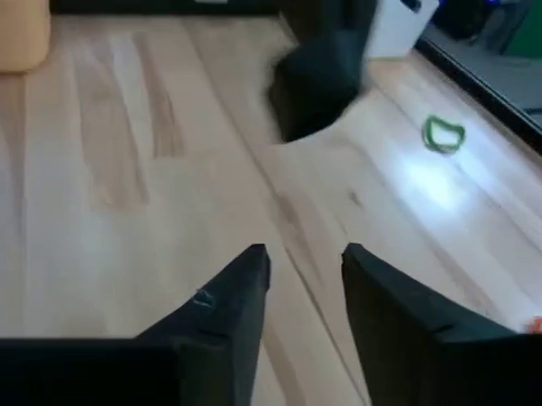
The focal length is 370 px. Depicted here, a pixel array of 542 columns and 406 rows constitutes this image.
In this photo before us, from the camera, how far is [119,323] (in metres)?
0.23

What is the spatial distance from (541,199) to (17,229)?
47.8 centimetres

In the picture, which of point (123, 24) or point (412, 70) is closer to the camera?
point (123, 24)

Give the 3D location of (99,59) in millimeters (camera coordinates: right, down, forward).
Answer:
(-192, -161, 410)

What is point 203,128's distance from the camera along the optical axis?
0.36m

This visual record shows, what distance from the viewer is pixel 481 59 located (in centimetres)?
275.4

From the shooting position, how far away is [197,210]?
0.29 m

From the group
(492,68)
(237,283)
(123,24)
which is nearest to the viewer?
(237,283)

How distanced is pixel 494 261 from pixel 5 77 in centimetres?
49.0

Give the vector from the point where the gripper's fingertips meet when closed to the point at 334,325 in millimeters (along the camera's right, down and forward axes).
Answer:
(32, 65, 140)

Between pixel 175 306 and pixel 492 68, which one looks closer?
pixel 175 306

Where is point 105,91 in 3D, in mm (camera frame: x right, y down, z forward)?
(-169, -113, 374)

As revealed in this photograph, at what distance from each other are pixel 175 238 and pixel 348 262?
0.636ft

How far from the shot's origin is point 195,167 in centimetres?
32.4

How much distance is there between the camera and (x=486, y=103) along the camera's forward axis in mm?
485

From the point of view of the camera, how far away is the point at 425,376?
6.1 cm

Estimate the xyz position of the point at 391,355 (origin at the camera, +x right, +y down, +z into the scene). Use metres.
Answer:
(0.024, 0.031, 0.073)

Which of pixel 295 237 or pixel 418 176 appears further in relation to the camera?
pixel 418 176

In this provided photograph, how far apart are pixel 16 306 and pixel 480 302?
1.057ft

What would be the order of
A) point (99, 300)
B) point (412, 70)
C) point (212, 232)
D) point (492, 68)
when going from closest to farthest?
point (99, 300)
point (212, 232)
point (412, 70)
point (492, 68)

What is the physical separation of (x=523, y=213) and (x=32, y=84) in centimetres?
50.4

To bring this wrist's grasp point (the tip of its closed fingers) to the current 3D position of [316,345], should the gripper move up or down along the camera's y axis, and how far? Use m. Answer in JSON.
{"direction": "down", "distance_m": 0.075}

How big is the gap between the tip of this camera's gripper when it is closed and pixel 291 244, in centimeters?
17.9

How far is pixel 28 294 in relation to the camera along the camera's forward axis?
22.7 centimetres

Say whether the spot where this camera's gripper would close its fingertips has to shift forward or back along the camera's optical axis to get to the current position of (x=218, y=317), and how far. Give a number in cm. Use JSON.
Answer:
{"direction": "back", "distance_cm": 4.5}

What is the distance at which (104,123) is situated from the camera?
0.34m

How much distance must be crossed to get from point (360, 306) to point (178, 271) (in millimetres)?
189
